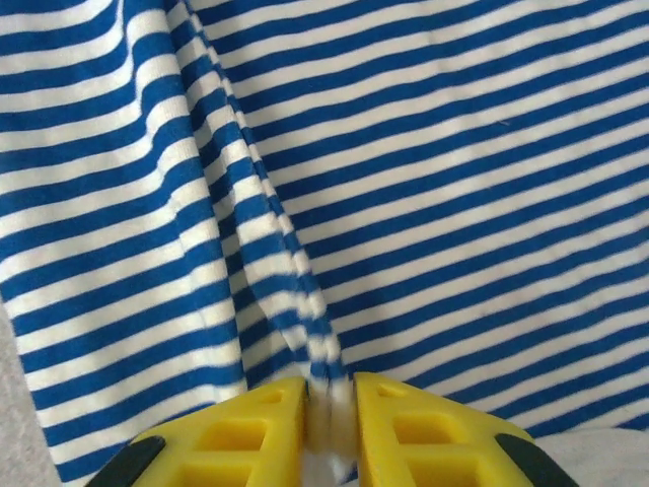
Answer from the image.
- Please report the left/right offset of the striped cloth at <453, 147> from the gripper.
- 34 millimetres to the right
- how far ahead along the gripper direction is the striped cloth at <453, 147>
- Approx. 39 millimetres
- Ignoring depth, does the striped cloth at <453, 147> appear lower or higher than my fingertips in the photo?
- Higher
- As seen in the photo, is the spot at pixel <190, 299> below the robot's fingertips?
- No
